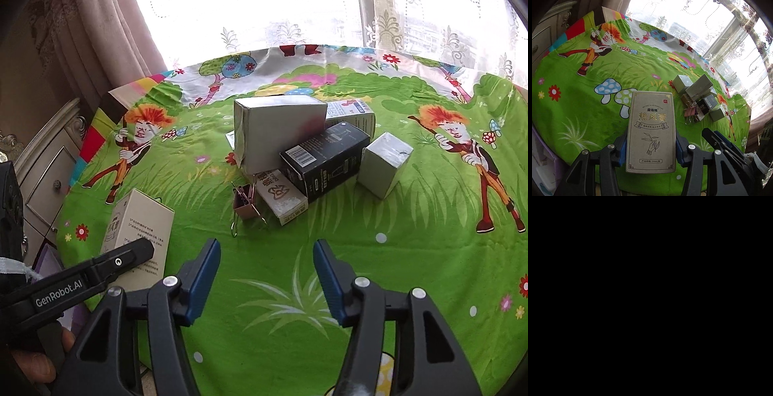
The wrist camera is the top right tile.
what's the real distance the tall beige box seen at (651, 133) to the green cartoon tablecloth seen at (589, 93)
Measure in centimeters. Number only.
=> 13.2
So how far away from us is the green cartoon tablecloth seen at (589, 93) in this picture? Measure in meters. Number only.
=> 0.142
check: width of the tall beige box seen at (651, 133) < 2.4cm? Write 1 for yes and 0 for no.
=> 0
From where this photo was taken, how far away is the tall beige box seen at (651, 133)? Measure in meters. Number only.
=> 0.093
